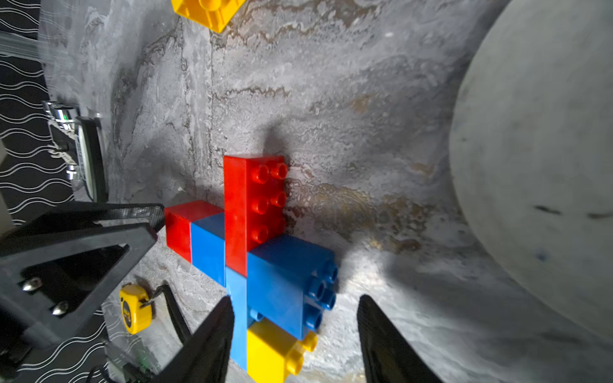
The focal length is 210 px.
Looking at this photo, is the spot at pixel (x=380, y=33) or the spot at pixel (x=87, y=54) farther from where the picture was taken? spot at pixel (x=87, y=54)
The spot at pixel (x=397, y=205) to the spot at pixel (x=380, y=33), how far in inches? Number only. 2.9
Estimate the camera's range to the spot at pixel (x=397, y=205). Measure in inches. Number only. 4.0
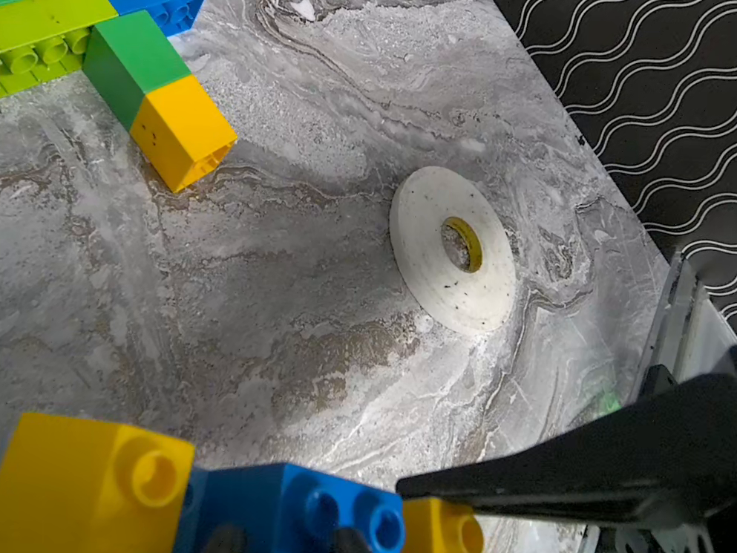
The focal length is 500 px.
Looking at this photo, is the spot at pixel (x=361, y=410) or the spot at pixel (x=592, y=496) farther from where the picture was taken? spot at pixel (x=361, y=410)
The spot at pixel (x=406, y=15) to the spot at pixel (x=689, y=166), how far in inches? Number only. 14.5
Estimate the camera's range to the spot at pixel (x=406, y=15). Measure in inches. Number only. 18.2
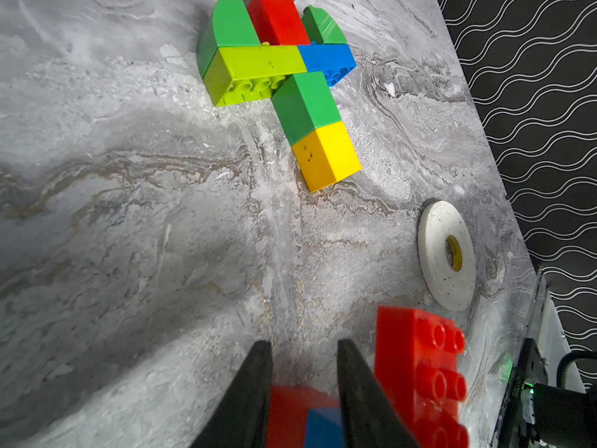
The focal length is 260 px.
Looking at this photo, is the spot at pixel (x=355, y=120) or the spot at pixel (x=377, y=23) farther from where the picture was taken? spot at pixel (x=377, y=23)
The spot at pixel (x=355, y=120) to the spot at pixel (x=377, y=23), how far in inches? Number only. 6.4
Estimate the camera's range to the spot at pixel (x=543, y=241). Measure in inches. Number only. 20.8
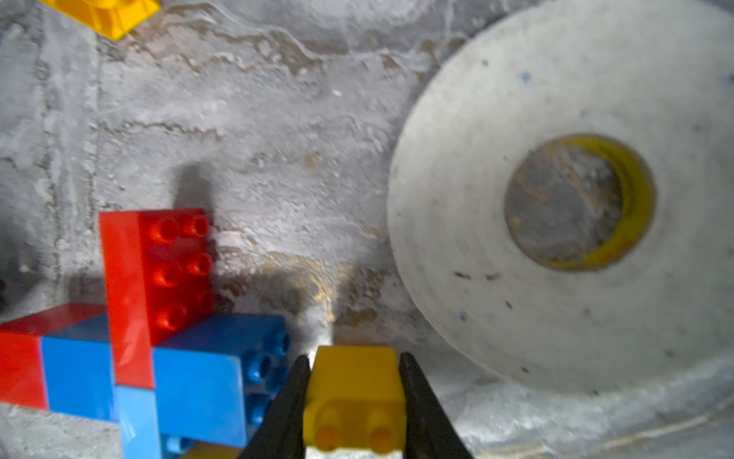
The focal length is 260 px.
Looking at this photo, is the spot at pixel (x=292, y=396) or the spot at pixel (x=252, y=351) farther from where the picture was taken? spot at pixel (x=252, y=351)
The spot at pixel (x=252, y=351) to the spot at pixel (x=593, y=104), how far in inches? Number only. 5.4
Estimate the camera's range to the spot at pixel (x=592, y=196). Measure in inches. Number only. 3.5
